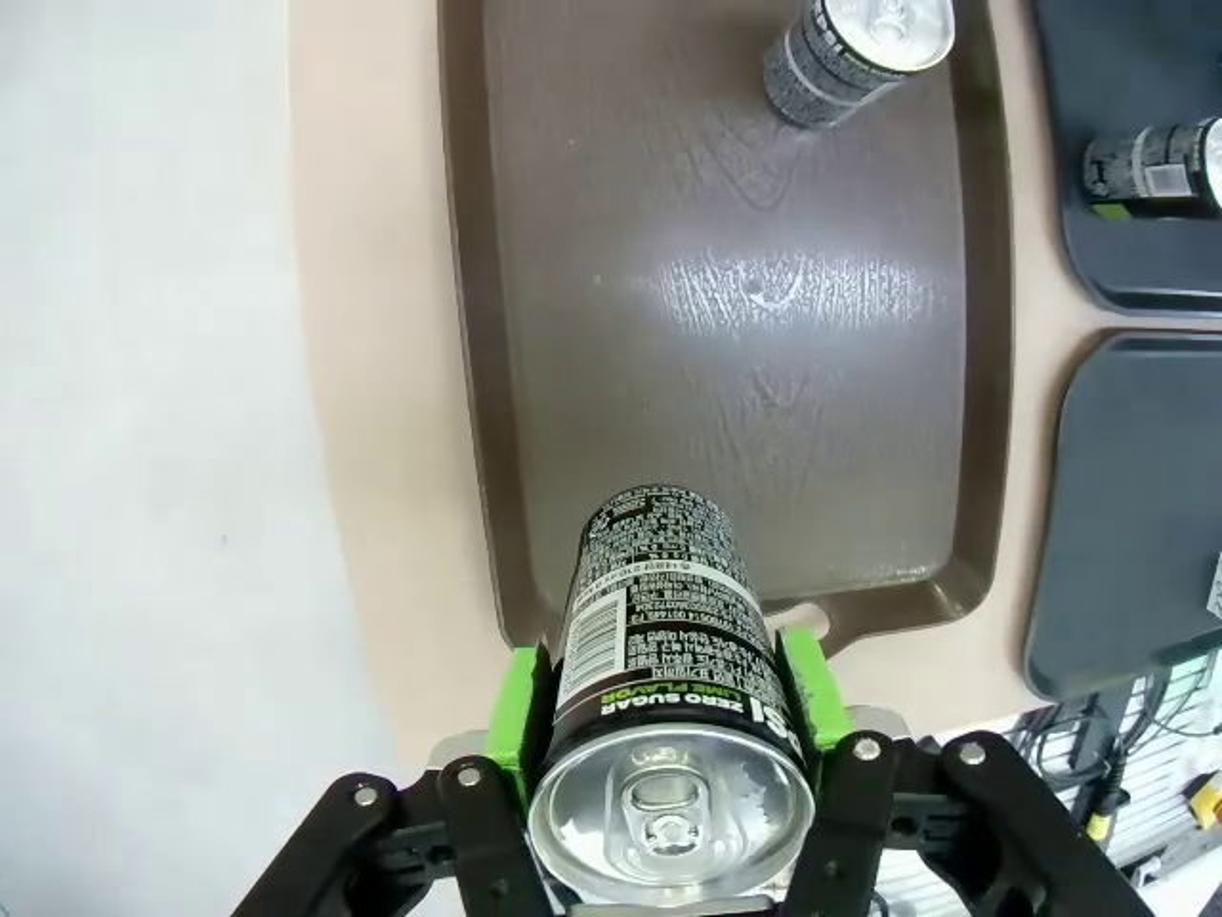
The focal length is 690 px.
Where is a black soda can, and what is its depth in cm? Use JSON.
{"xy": [667, 660], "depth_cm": 11.4}
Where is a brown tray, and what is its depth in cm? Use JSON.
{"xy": [764, 344], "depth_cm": 34.5}
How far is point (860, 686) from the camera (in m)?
0.425
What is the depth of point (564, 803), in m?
0.104
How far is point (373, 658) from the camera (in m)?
0.400
